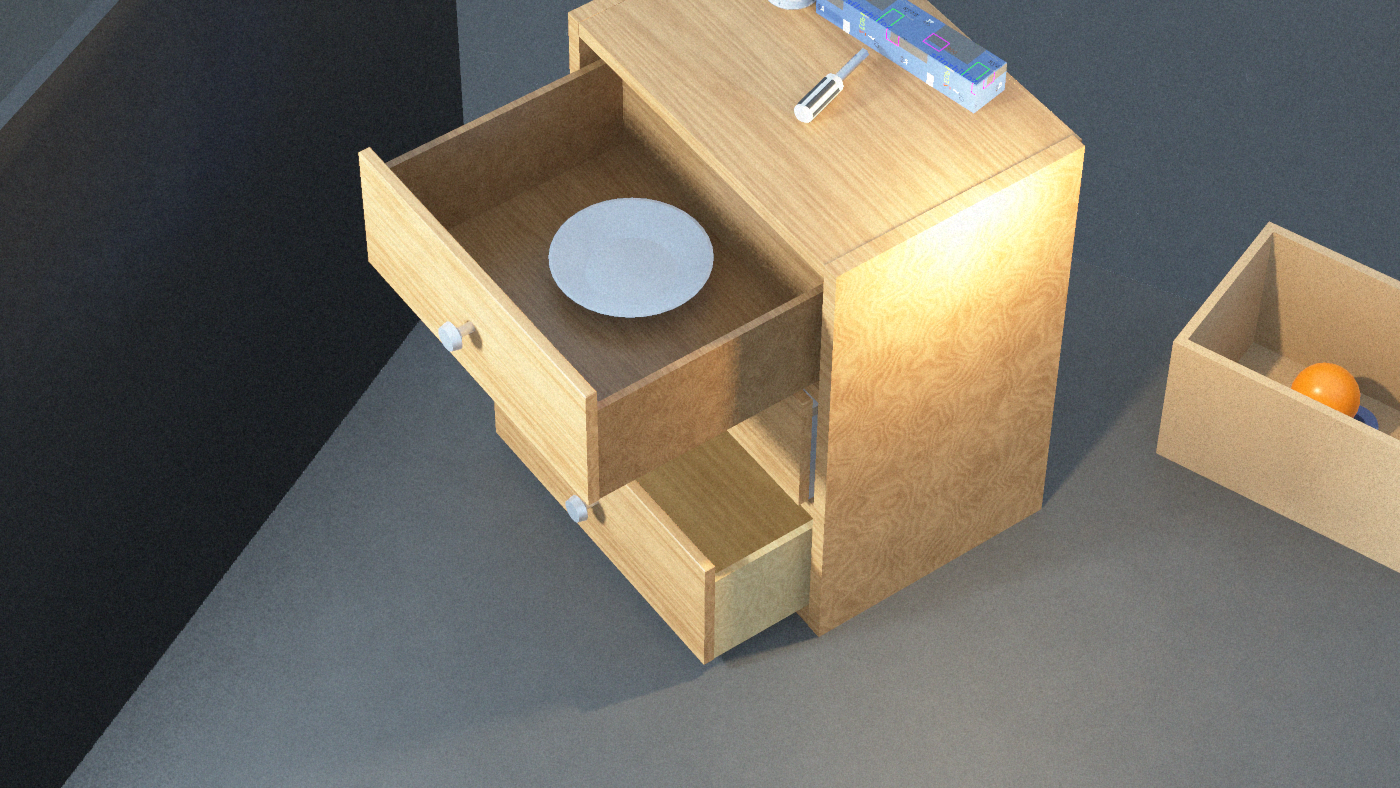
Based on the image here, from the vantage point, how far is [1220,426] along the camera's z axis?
3583 mm

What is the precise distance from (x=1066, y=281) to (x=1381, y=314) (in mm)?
435

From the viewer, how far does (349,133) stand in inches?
154.38

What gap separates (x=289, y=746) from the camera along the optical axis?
3.421 m

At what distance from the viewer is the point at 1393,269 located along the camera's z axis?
15.505ft

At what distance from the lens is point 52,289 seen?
3.430 metres

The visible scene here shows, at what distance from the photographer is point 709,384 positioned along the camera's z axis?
316.3 centimetres

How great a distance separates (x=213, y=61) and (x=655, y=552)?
66.7 centimetres

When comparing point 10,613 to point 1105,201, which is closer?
point 10,613

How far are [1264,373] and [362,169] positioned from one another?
1030mm

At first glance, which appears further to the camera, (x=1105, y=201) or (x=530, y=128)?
(x=1105, y=201)

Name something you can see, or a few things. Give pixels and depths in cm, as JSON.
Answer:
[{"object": "screwdriver", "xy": [826, 90], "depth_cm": 325.2}]

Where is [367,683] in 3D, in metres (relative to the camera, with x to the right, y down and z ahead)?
(-0.322, 0.280, 3.471)

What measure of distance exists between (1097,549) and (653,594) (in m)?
0.454

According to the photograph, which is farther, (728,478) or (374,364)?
(374,364)

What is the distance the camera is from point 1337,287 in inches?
143.31

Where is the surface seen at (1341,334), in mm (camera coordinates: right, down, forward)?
(659, -61, 3681)

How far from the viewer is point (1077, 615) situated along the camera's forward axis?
3530 mm
